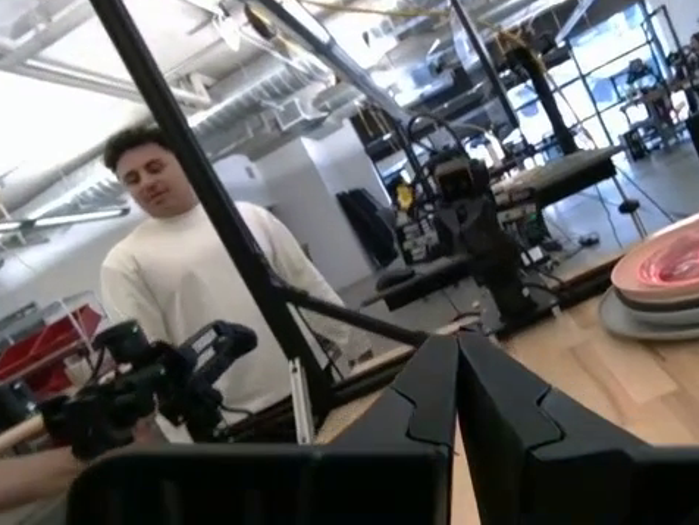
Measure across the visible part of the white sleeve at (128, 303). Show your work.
Actual size ≈ 10.0 cm
Endpoints: (107, 314), (150, 292)
Size in pixels = sqrt((150 - 107)^2 + (314 - 292)^2) = 48 px
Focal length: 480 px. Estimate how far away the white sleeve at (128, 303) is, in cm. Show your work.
Distance = focal length * actual size / size in pixels = 480 * 10.0 / 48 = 100.0 cm
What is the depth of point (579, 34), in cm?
476.7
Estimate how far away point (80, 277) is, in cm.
458.2
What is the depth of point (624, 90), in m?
4.793
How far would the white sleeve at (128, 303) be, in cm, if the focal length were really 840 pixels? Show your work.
Distance = focal length * actual size / size in pixels = 840 * 10.0 / 48 = 175.0 cm
